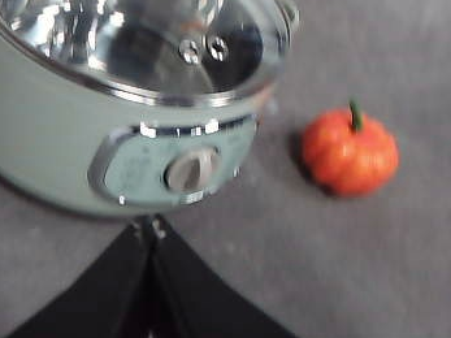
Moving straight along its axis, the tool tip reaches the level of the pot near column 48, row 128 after 22.9 centimeters.
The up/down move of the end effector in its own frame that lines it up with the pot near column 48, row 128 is 6.5 centimeters down.
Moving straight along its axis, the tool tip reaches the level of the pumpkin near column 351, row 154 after 34.9 centimeters.
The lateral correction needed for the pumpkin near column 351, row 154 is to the right.
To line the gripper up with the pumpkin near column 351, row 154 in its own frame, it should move 17.4 centimeters right and 13.7 centimeters down.
